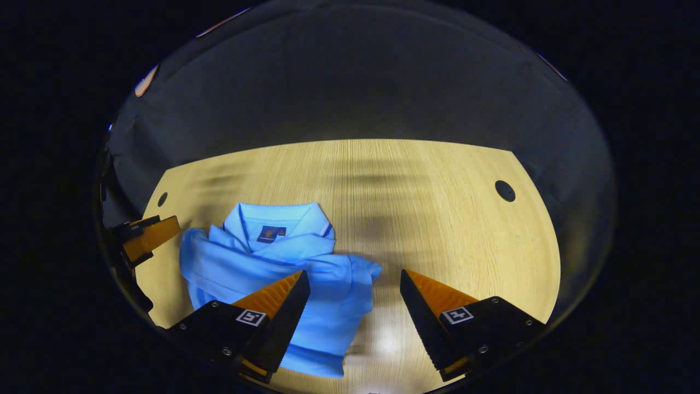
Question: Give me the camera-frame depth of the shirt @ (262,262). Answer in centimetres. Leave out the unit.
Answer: 20.5

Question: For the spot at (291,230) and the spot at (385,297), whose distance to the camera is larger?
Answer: spot at (291,230)

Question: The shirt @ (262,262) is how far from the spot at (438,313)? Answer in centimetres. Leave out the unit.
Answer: 21.7

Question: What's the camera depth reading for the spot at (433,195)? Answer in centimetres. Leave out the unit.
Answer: 27.5

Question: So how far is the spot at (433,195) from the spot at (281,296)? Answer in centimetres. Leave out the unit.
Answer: 27.2

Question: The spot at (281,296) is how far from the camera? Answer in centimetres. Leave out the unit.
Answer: 9.6

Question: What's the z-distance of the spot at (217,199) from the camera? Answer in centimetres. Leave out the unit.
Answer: 31.1

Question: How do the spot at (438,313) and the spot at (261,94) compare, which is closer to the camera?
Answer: spot at (438,313)

